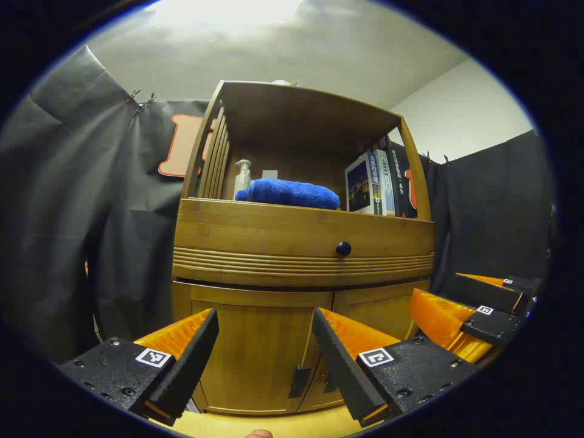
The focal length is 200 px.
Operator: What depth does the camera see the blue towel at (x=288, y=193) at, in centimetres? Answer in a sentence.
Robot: I'd say 34.1 cm.
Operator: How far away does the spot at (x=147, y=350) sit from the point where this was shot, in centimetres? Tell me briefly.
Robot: Roughly 5.3 cm.
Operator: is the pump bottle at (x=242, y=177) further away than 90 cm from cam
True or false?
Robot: False
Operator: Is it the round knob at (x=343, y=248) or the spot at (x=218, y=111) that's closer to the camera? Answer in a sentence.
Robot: That's the round knob at (x=343, y=248).
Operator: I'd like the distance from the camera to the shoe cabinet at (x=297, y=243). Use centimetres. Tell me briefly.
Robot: Somewhere near 29.7 cm.
